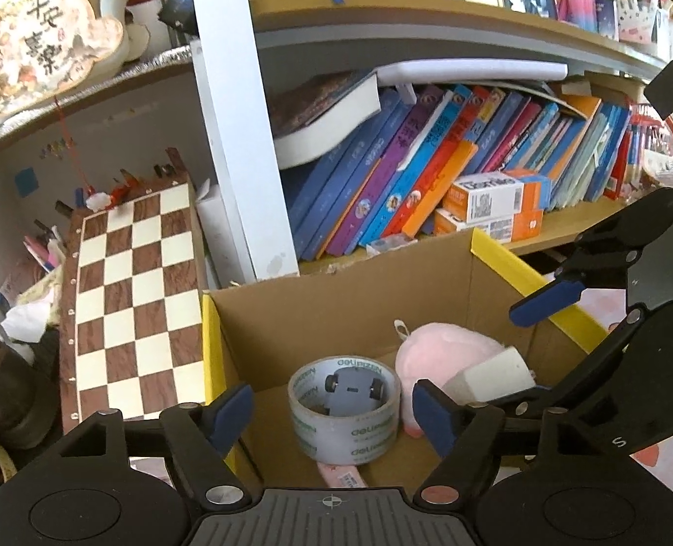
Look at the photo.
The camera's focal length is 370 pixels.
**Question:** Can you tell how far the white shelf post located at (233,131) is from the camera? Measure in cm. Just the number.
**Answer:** 25.9

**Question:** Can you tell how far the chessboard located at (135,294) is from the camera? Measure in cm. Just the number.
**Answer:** 28.2

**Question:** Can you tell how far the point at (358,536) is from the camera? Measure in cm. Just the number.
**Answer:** 4.7

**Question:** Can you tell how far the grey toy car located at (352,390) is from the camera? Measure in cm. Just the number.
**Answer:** 26.3

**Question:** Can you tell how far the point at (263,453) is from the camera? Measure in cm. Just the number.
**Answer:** 26.9

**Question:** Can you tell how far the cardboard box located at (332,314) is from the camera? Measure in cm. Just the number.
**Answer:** 30.4

